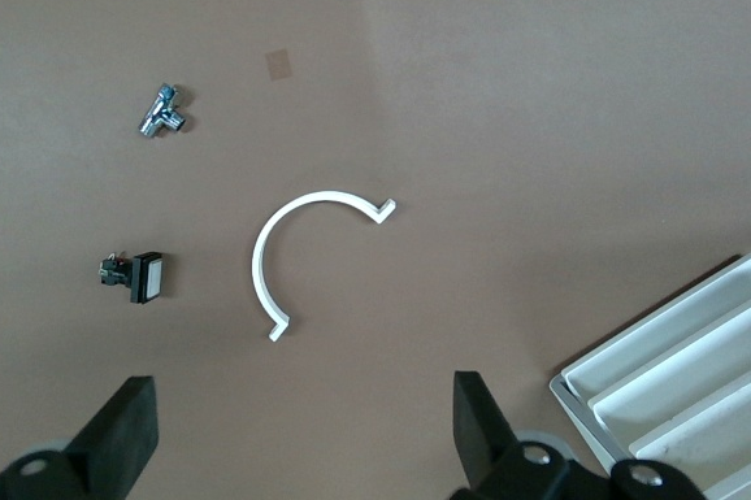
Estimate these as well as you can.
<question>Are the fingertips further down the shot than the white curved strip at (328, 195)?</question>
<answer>yes</answer>
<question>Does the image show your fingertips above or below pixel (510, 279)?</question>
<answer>below</answer>
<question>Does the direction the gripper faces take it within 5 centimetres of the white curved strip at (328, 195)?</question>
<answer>yes</answer>
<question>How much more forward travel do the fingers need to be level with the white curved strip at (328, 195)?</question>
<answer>about 38 centimetres</answer>
